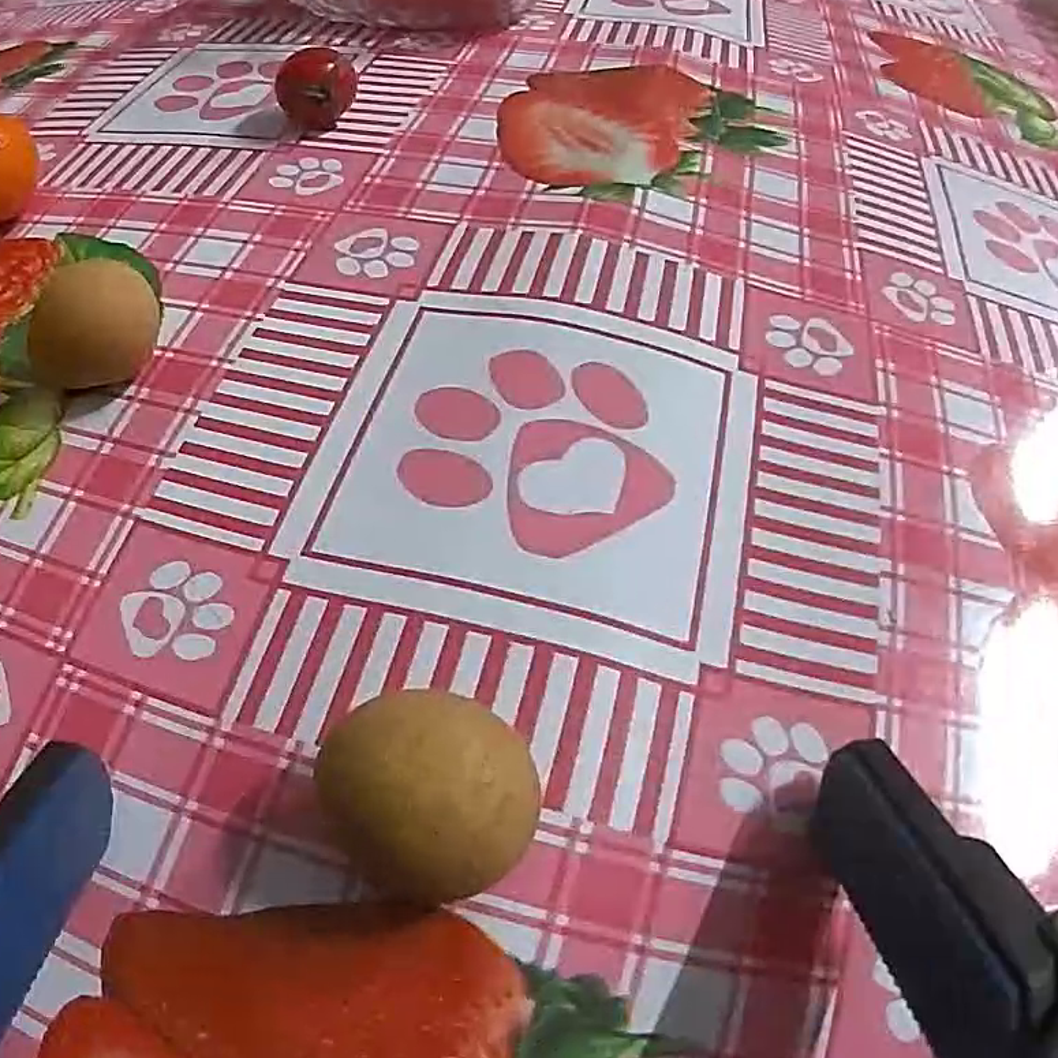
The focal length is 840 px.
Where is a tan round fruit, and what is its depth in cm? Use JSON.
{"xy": [432, 797], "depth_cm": 8.8}
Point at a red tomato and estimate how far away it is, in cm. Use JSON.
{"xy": [318, 82], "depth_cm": 20.3}
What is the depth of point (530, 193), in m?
0.20
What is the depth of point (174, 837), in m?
0.11
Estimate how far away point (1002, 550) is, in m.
0.14
